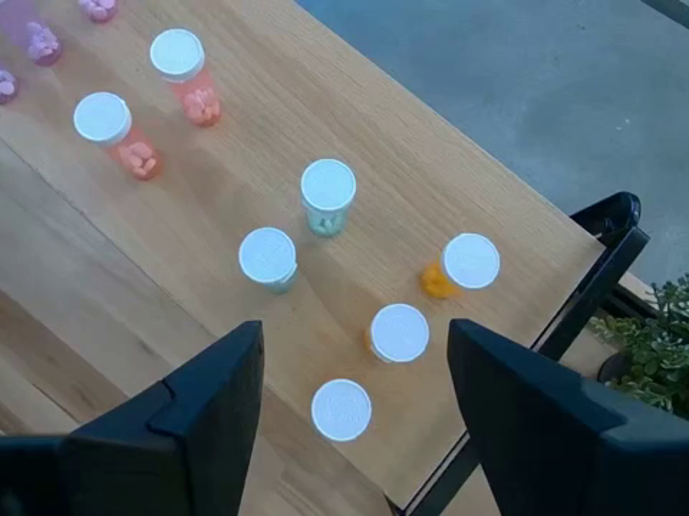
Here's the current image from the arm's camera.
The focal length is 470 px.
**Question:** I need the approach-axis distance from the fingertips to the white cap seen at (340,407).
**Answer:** 72 millimeters.

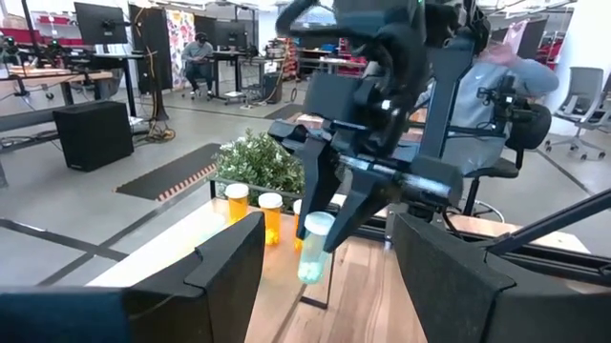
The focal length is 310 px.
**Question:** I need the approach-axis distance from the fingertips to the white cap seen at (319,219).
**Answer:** 125 millimeters.

